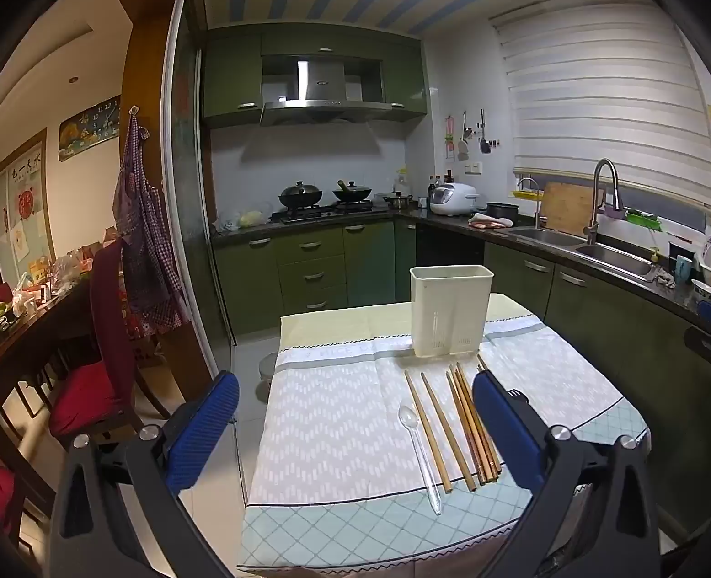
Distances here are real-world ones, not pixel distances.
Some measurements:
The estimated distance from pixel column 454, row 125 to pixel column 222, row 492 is 106.8 inches.
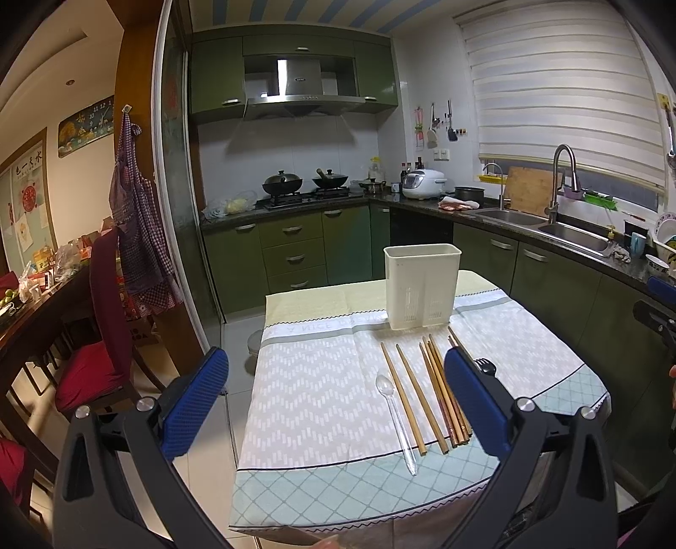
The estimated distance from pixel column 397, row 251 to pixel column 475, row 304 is 10.0 inches.
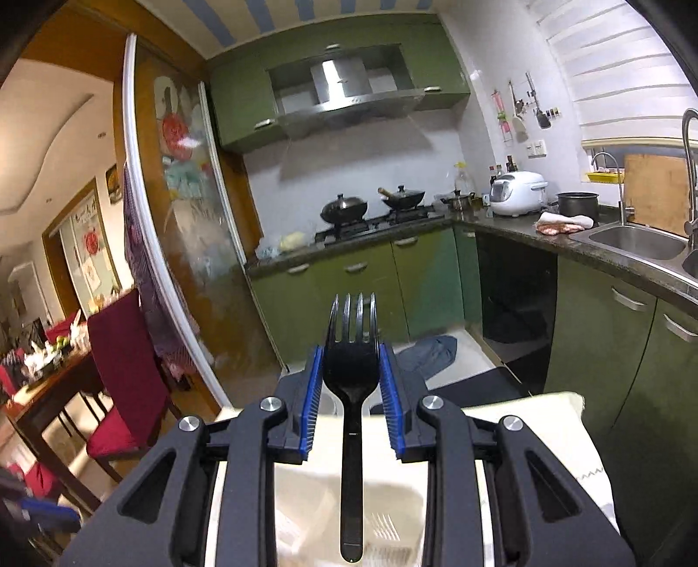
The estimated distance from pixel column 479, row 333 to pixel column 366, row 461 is 57.4 inches.
